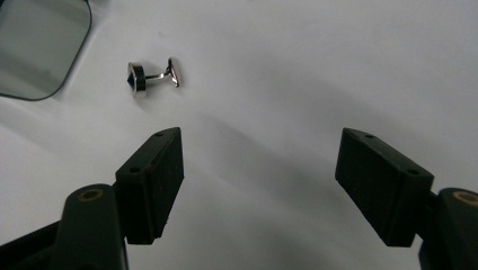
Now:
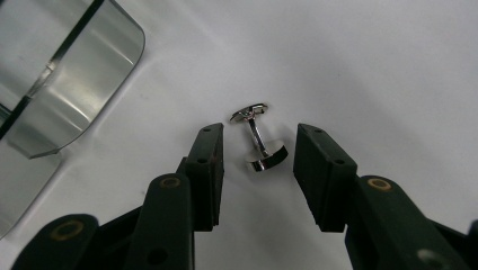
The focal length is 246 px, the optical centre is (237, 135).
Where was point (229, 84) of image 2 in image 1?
out of view
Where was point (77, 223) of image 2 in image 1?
on the gripper
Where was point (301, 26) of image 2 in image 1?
out of view
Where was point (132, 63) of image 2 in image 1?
out of view
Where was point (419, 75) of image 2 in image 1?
out of view
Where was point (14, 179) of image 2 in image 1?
[58, 49]
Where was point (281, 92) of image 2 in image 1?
out of view
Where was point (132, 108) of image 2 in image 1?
out of view
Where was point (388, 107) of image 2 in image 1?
out of view
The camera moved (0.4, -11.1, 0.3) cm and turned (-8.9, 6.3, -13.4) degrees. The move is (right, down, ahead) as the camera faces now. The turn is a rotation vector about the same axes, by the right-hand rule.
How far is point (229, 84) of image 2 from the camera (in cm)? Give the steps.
Same point in image 1: out of view, so can't triangulate
Estimated depth ≈ 10.9 cm
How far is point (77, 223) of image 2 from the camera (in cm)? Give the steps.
Same point in image 1: it moves with the camera, so can't triangulate
Estimated depth ≈ 5.8 cm
